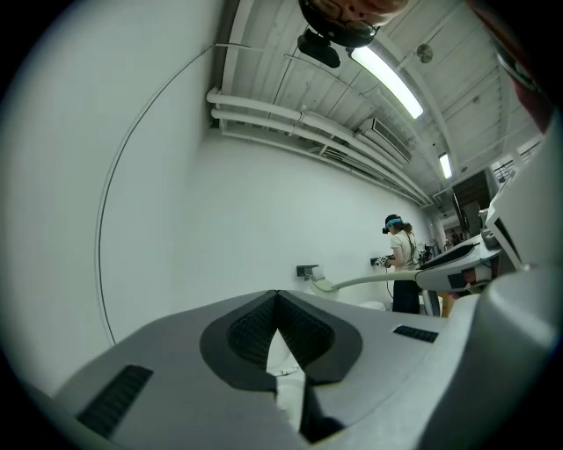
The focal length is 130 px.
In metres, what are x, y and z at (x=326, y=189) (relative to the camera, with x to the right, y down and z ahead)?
(0.604, -0.461, 1.643)

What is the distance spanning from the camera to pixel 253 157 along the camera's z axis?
1.406 m

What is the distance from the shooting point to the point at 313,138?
1.436 metres

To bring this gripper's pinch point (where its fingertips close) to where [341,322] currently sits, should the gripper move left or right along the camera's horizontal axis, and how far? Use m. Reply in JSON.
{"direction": "right", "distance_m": 0.024}

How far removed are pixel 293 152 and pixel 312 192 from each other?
0.651 meters

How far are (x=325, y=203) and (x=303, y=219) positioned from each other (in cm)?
42.5

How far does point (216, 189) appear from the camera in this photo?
1.141 m

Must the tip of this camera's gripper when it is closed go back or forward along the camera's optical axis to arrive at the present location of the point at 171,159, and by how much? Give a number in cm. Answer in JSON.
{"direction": "forward", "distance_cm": 57.1}

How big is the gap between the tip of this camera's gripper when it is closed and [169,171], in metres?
1.024

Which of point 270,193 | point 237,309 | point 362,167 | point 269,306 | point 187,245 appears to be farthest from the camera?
point 362,167

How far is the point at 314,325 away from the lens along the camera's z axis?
0.213 feet

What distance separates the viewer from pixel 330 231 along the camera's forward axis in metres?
1.435

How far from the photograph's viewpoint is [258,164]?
139.1 centimetres

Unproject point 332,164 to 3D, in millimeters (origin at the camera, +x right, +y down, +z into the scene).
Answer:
(827, -945, 1904)

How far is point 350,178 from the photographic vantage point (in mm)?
1956

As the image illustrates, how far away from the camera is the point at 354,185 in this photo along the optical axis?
1944 mm

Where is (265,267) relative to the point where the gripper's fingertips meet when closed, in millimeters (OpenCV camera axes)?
(-134, 306, 964)

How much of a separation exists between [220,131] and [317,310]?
6.389 feet

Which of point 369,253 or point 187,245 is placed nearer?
point 187,245

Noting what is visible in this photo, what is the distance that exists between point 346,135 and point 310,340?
194.5cm

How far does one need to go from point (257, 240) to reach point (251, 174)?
696 mm

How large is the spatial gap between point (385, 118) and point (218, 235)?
2657 millimetres

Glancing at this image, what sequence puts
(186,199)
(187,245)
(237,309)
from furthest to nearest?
(186,199)
(187,245)
(237,309)

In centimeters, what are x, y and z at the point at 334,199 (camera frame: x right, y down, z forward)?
(70.4, -32.2, 163.3)

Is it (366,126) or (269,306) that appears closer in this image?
(269,306)

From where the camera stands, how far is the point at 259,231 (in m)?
1.158
